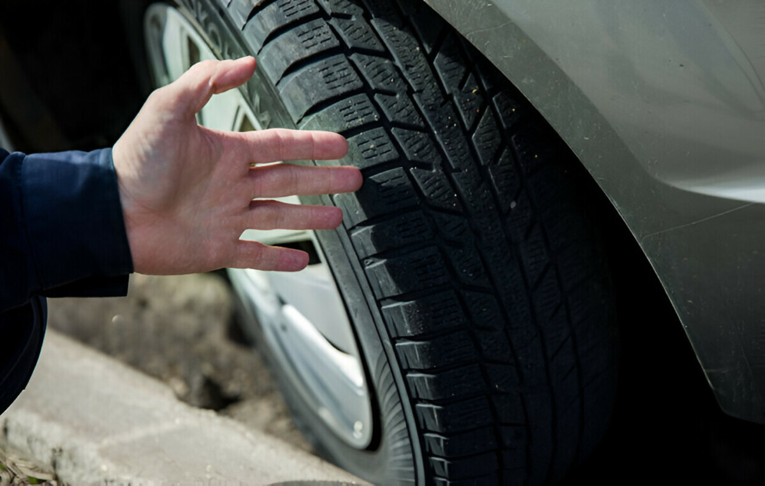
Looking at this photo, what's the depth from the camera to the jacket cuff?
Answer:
77.3 centimetres.
